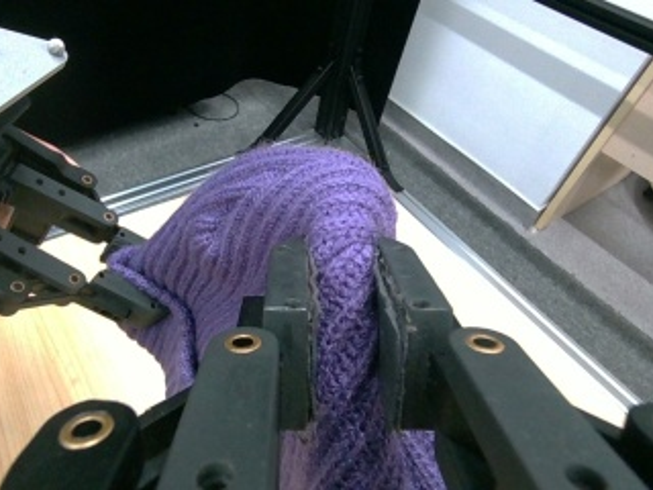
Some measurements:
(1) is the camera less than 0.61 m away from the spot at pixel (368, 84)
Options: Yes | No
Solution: No
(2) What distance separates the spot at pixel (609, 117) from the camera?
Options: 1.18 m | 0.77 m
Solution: 1.18 m
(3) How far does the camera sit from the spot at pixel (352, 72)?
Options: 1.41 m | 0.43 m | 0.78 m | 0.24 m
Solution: 1.41 m
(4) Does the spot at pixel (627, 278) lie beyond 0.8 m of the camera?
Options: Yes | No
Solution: Yes
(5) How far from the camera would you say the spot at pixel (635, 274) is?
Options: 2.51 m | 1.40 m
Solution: 1.40 m
